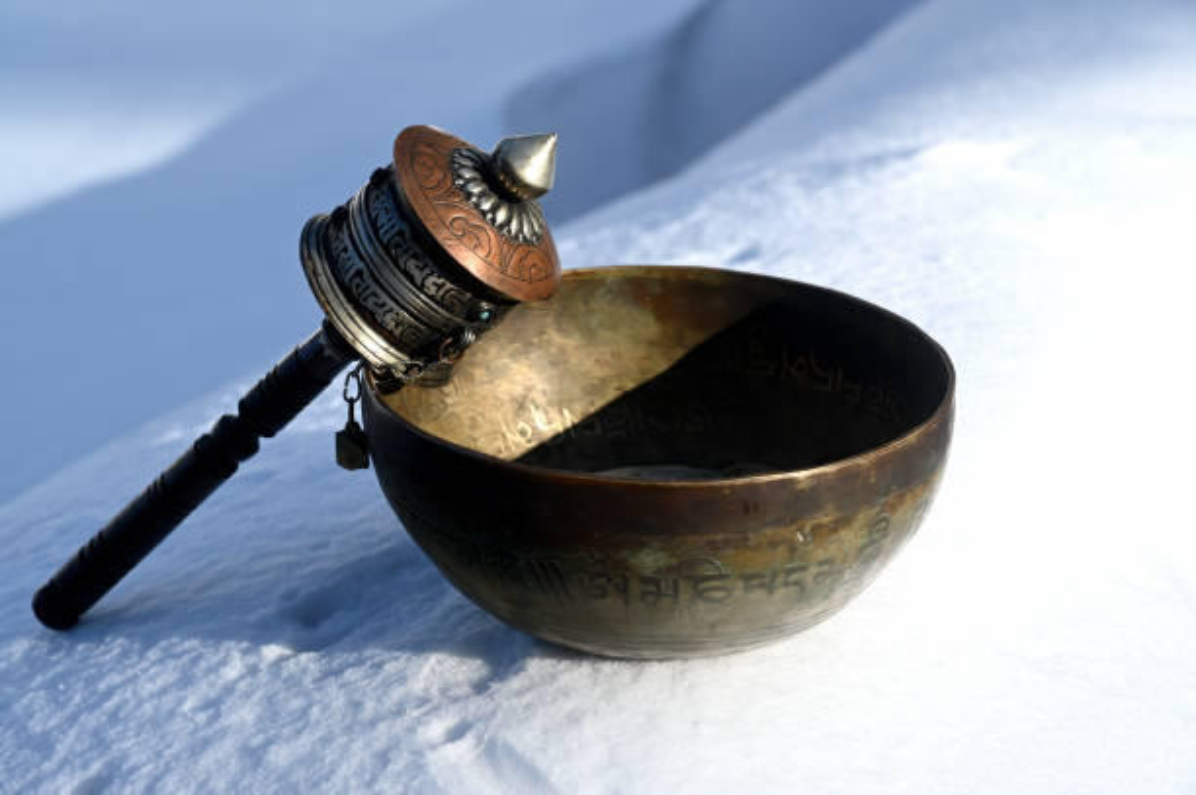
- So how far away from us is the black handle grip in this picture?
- Approx. 601 mm
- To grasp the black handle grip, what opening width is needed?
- Approx. 15 mm
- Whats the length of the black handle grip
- Approx. 134 mm
